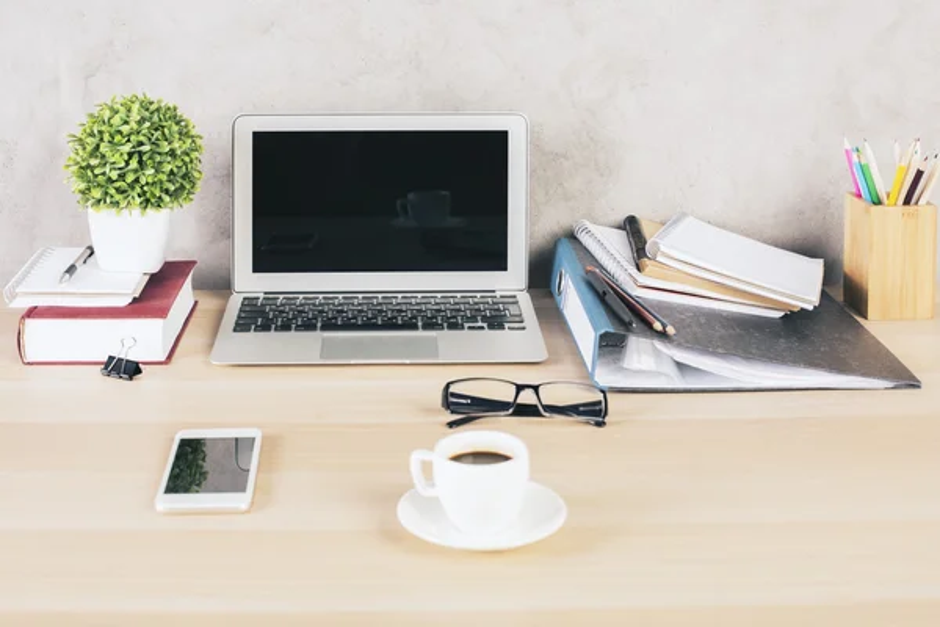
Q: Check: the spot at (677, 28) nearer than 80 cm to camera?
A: no
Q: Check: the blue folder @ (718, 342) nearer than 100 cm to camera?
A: no
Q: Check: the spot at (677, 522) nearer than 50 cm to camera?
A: no
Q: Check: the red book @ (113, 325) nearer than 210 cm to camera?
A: yes
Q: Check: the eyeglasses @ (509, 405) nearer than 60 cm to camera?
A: no
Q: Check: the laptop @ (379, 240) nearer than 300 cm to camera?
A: yes
